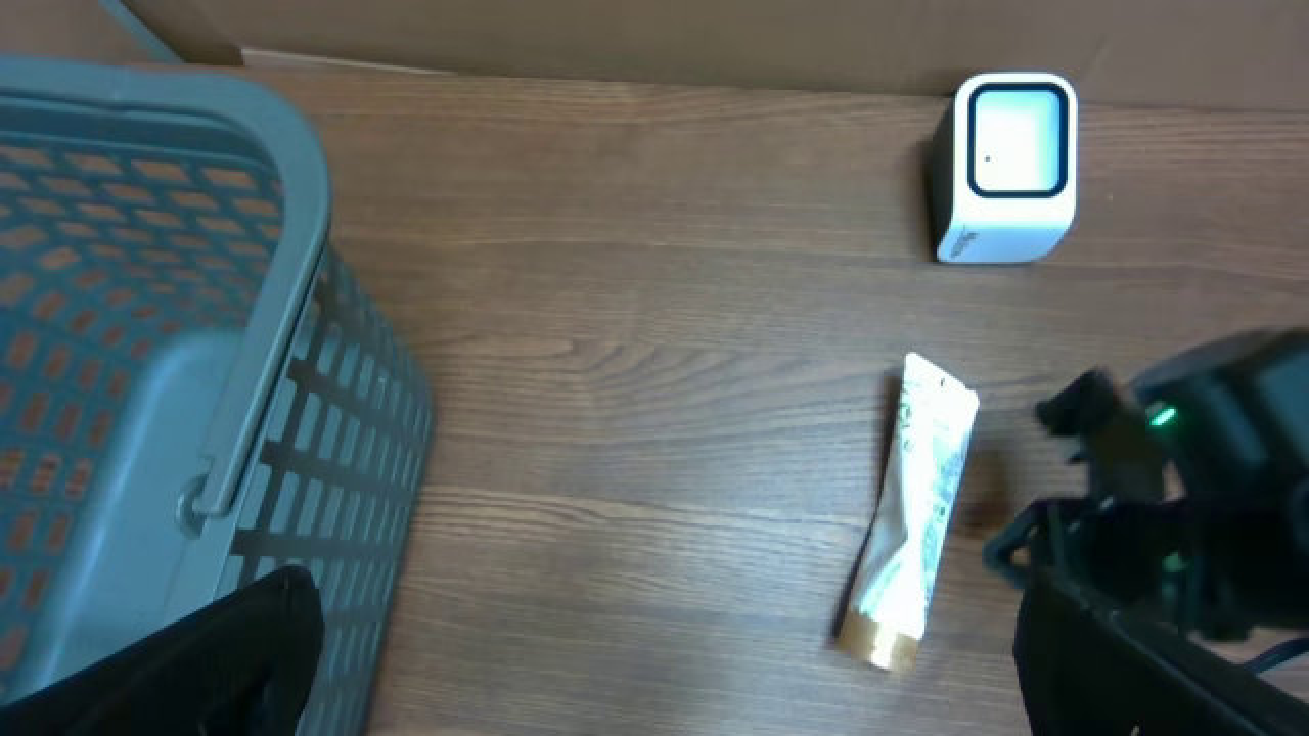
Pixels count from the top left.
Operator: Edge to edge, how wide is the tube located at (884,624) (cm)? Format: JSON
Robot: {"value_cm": 4.7}
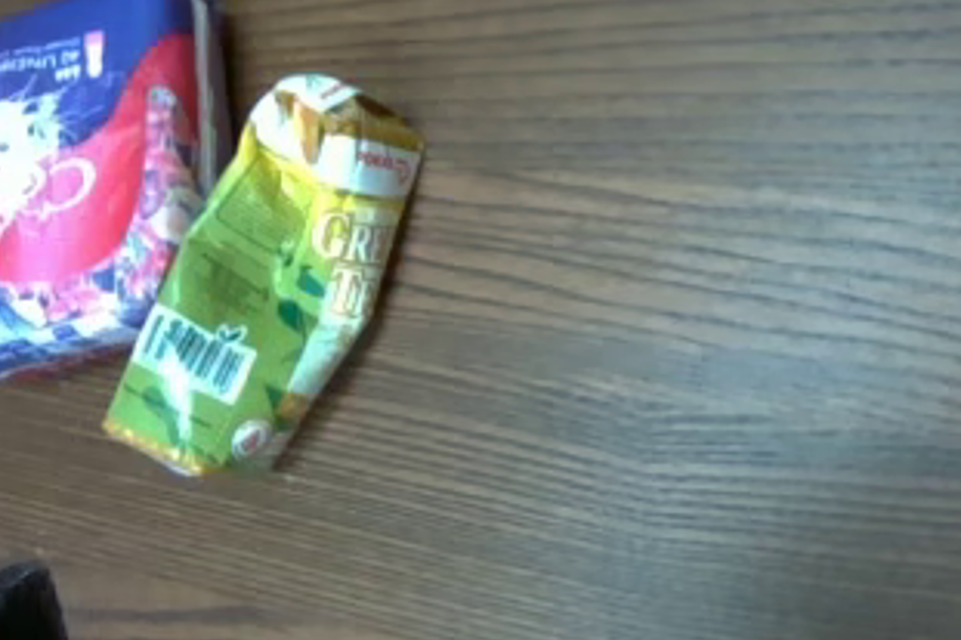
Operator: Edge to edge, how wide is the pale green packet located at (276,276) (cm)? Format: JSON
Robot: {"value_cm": 6.3}
